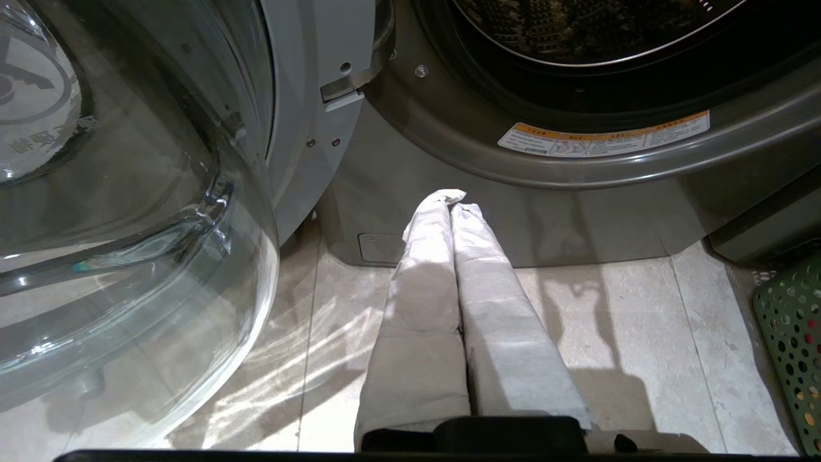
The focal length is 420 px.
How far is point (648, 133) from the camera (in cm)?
48.8
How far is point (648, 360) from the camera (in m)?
0.713
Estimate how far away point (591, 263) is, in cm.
77.5
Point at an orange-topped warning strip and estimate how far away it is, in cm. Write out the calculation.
Pixel: (604, 139)
Opposite edges: (498, 144), (707, 130)
Apparent span = √((707 - 498)² + (144 - 130)²) = 209 px
Actual span ≈ 24.6 cm
Distance from the camera = focal length × actual span / apparent span = 420 × 24.6 / 209 = 49.4 cm
